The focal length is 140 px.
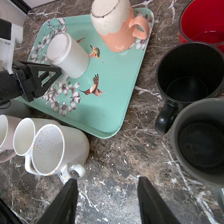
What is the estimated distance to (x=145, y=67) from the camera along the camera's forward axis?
0.309 m

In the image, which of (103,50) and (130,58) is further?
(103,50)

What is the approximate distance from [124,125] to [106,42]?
18.7cm

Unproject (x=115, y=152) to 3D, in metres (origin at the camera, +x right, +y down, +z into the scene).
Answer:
(0.006, 0.080, 0.297)

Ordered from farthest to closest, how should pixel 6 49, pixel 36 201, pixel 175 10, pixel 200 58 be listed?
pixel 36 201, pixel 175 10, pixel 6 49, pixel 200 58

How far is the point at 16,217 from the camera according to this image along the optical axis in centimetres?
39.1

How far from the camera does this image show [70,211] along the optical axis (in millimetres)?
81

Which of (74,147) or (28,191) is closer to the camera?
(74,147)

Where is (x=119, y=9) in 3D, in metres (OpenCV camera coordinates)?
(0.014, -0.185, 0.255)

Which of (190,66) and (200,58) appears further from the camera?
(190,66)

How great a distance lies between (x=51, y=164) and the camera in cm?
29.2

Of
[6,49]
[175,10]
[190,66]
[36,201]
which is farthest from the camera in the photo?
[36,201]

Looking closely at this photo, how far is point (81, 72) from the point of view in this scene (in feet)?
1.218

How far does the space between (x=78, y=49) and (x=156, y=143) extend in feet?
0.906

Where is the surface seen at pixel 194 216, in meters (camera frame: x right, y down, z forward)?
(0.128, 0.152, 0.221)

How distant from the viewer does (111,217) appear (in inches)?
10.80

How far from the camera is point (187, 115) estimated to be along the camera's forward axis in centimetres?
17.0

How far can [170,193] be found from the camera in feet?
0.790

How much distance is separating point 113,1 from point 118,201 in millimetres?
365

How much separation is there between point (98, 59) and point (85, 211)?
34.2cm

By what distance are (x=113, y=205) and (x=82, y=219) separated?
3.16 inches

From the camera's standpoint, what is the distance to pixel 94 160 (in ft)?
1.032

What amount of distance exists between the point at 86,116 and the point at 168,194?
22.7 cm
